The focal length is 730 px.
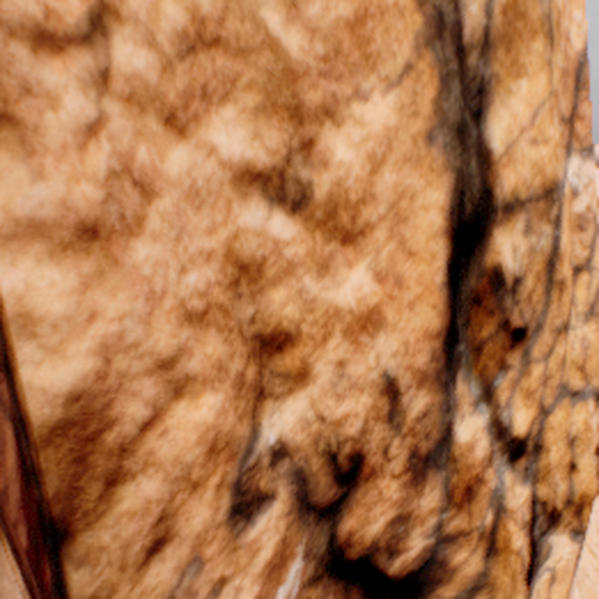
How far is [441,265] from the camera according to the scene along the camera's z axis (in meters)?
7.56

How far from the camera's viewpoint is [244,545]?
5.89 m

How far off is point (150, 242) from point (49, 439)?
4.48 ft

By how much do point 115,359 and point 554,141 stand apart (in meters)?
6.41

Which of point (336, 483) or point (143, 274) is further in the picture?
point (336, 483)

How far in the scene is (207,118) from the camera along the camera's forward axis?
523cm

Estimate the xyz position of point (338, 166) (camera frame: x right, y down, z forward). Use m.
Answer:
(0.33, -1.02, 6.27)

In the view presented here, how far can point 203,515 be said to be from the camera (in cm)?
542

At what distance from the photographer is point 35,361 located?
163 inches

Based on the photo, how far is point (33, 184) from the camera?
4049 mm

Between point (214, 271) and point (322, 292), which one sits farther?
point (322, 292)

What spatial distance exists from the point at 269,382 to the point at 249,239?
1.15 meters

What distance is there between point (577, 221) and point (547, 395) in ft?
8.00

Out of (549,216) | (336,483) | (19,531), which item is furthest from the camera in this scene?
(549,216)

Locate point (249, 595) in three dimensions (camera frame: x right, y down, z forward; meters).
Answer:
(-0.44, 2.57, 6.02)

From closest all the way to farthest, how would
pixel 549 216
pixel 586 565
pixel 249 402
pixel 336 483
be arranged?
1. pixel 249 402
2. pixel 336 483
3. pixel 549 216
4. pixel 586 565

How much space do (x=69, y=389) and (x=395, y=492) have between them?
4.20 metres

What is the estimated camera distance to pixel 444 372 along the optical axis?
7857mm

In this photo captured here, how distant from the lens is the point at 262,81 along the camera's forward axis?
560cm

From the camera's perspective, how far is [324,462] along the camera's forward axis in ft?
21.6

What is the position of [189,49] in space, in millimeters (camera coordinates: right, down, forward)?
(-679, -1518, 5053)

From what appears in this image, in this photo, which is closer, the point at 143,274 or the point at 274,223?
the point at 143,274

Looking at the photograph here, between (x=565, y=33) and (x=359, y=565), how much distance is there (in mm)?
6778
